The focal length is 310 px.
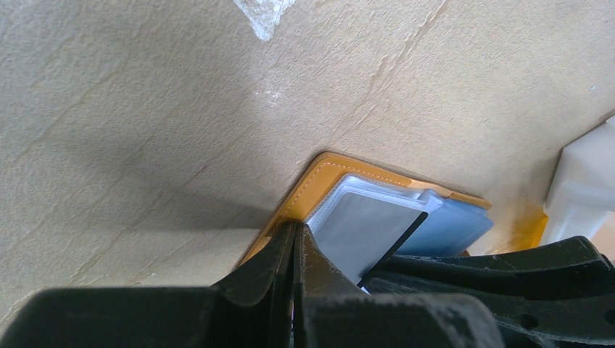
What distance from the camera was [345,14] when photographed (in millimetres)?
90

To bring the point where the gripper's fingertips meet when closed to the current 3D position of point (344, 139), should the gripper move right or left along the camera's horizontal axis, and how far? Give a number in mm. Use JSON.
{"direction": "right", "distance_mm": 21}

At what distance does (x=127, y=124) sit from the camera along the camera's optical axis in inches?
3.48

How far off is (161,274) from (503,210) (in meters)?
0.248

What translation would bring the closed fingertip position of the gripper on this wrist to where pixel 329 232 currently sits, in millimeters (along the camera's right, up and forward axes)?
(16, -3, 6)

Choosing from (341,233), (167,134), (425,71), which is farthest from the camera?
(341,233)

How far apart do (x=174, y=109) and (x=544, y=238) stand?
28.6cm

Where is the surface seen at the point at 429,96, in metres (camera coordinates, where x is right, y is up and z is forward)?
(0.048, 0.033, 0.127)

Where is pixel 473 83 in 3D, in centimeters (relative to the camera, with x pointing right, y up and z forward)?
(6.8, 4.0, 13.1)

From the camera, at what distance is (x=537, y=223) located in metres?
0.310

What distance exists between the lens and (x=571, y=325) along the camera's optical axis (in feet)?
0.452

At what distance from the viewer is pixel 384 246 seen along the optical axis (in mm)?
176

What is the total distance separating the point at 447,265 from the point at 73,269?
182 mm

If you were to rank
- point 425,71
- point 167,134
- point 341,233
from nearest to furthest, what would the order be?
point 167,134 → point 425,71 → point 341,233

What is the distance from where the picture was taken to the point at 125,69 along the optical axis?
0.257 ft

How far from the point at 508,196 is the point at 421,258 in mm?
98

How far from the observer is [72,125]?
0.271 ft

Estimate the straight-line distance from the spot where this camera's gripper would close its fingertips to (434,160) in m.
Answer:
0.079

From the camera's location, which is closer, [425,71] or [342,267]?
[425,71]

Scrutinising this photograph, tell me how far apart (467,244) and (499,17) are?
0.156 m

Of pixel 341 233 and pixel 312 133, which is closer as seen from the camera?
pixel 312 133

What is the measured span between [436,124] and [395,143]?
0.070ft

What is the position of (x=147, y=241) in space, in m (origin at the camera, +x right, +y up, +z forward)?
(-0.066, -0.026, 0.123)

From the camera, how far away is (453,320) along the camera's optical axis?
0.031 meters

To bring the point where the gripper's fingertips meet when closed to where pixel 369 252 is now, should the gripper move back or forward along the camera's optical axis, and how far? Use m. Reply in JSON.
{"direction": "forward", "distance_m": 0.027}

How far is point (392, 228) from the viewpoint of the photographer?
0.550 ft

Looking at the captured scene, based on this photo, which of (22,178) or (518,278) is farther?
(518,278)
